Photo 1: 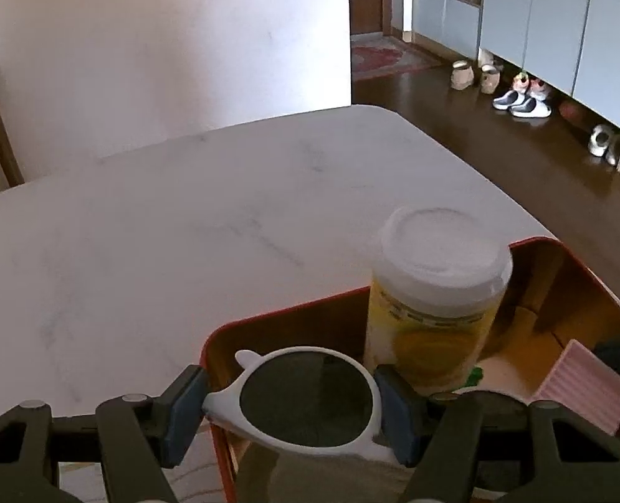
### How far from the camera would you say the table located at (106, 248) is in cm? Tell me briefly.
I'd estimate 31.9 centimeters.

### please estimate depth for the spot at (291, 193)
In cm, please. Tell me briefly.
Looks like 35.5 centimeters.

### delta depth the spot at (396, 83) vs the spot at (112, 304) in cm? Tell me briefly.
That's about 202.2 centimeters.

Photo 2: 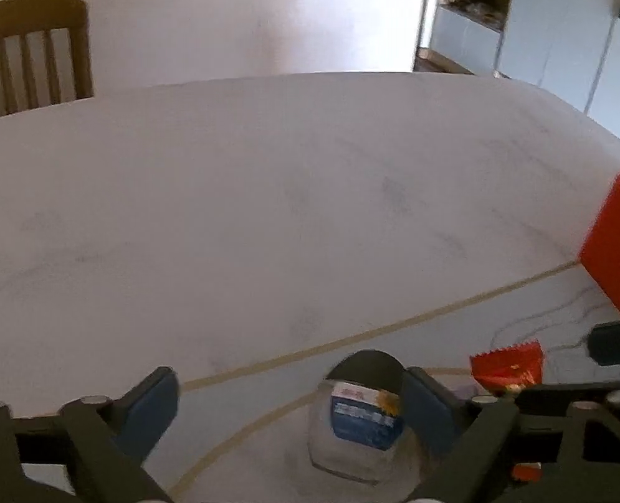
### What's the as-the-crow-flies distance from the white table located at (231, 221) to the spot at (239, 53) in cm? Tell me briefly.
Roughly 90.6 centimeters.

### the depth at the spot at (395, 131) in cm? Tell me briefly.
Roughly 35.9 centimeters from the viewpoint.

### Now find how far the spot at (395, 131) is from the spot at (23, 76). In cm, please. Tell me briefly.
83.0 centimeters or so.

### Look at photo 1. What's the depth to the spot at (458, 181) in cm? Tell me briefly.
Roughly 36.3 centimeters.

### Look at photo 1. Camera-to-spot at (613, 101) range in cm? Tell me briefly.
It's 157.4 centimeters away.

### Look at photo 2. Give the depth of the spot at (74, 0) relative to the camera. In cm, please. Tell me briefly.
That's 71.6 centimeters.

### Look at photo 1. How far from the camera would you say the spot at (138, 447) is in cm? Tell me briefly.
Close to 8.0 centimeters.

